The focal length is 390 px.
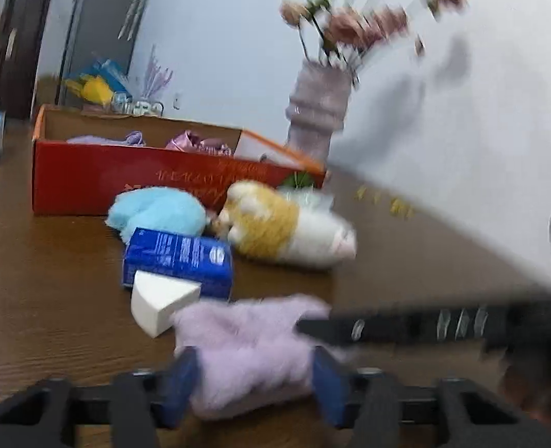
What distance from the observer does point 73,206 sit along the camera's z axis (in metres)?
0.321

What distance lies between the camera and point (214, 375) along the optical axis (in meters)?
0.145

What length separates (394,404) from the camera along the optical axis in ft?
0.272

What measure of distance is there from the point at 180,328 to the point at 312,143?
28.33 inches

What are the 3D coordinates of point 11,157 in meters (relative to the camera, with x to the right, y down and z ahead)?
(-0.357, -0.100, 0.432)

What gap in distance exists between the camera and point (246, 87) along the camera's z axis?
1.483 meters

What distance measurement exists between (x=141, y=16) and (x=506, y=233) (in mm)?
3003

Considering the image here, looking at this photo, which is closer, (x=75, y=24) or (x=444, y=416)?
(x=444, y=416)

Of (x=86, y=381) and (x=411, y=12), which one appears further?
(x=411, y=12)

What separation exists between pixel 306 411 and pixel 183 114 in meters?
1.939

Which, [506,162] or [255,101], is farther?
[255,101]

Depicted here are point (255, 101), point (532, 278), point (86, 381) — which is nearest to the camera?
point (86, 381)

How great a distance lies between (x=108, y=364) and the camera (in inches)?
6.93

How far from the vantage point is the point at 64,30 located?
358.0 centimetres

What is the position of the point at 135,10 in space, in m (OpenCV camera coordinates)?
(-1.081, -1.745, 2.610)

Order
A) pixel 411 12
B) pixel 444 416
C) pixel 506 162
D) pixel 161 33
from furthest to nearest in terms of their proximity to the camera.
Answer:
pixel 161 33, pixel 411 12, pixel 506 162, pixel 444 416

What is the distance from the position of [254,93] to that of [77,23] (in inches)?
80.18

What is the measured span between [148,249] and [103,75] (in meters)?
2.650

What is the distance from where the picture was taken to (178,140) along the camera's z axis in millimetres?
529

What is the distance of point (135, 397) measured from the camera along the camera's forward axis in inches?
3.11

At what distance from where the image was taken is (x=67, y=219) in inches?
12.32

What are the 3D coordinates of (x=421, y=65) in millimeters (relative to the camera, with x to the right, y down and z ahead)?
(359, -394, 847)

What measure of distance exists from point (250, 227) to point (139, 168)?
12.1 cm
